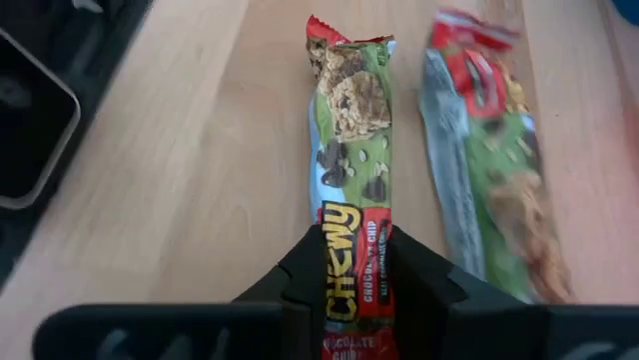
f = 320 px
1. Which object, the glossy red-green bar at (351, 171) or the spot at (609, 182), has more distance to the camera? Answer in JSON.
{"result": "spot at (609, 182)"}
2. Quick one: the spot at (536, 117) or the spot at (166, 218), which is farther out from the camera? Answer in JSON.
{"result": "spot at (536, 117)"}
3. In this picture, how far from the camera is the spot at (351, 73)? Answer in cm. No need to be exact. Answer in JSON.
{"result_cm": 10}
